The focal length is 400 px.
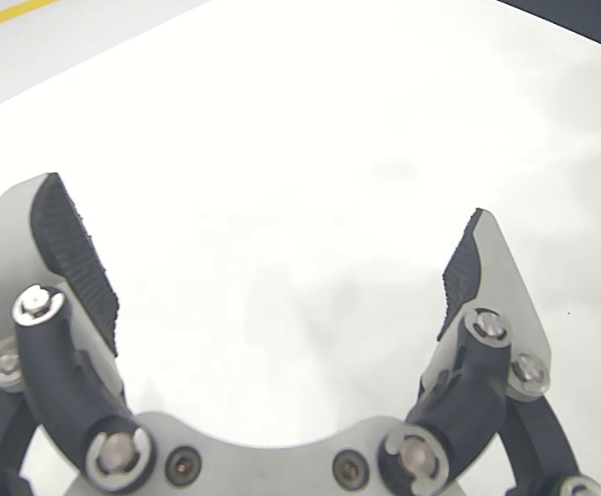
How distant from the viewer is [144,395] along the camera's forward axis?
0.237m

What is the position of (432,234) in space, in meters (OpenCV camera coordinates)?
(0.102, -0.011, 0.318)

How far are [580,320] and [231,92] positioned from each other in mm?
346

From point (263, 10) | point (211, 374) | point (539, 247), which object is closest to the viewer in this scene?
point (211, 374)

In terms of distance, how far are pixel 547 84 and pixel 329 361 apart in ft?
1.309

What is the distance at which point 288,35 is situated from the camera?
439 mm

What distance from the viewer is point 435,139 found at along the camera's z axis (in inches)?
14.67

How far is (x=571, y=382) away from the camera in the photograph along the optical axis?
26.9cm

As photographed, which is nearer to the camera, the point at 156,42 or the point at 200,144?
the point at 200,144

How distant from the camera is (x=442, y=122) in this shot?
0.385 m

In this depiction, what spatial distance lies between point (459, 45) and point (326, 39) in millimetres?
161

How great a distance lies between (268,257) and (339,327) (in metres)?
0.069

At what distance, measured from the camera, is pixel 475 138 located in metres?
0.377

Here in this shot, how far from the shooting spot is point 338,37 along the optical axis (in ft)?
1.462

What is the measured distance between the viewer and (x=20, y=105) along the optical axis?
34.2 centimetres

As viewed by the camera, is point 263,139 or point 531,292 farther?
point 263,139

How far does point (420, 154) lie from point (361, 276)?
5.55 inches

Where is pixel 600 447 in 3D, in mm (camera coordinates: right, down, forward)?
(176, 117, 250)

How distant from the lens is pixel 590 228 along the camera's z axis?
33.6cm

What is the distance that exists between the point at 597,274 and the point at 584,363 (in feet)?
0.253

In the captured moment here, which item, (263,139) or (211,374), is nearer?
(211,374)

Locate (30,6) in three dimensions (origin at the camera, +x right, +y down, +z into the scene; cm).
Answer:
(-118.1, -104.7, 147.4)

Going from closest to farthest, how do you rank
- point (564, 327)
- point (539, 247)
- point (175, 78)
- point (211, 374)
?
point (211, 374), point (564, 327), point (539, 247), point (175, 78)
